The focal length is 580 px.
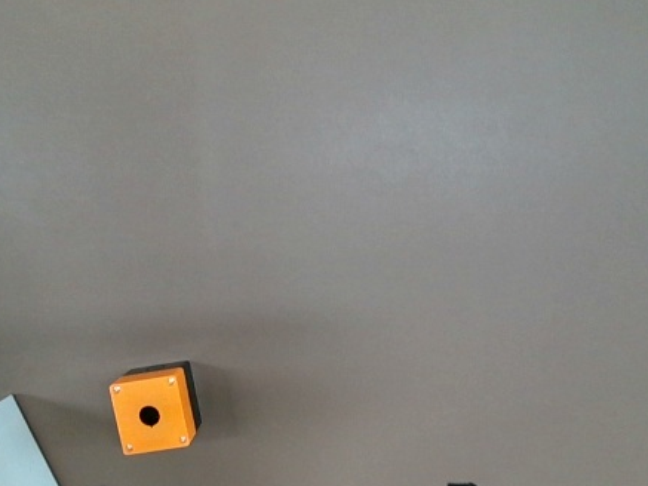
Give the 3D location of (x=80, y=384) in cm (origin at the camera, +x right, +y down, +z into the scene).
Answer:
(-27.7, 16.2, 63.8)

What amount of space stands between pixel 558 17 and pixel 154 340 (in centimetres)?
55.3

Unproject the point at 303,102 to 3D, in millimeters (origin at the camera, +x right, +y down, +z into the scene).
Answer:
(-22, -147, 620)

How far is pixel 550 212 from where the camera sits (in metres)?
0.625

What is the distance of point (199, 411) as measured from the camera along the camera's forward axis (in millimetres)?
639

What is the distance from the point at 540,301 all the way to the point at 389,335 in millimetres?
170

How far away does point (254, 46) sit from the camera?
0.617m

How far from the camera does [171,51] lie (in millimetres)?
618

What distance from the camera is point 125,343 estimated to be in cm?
63.6

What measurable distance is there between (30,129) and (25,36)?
9.7 cm

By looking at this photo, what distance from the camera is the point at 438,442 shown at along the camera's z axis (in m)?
0.641

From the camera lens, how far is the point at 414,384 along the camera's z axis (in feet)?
2.090

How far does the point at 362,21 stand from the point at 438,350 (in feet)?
1.186

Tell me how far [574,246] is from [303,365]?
12.78 inches

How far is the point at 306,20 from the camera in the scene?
24.23 inches

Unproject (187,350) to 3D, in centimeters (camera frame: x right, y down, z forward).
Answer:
(-15.3, 12.1, 63.6)

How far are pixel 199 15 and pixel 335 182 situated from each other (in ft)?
0.740

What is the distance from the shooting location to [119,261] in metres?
0.631
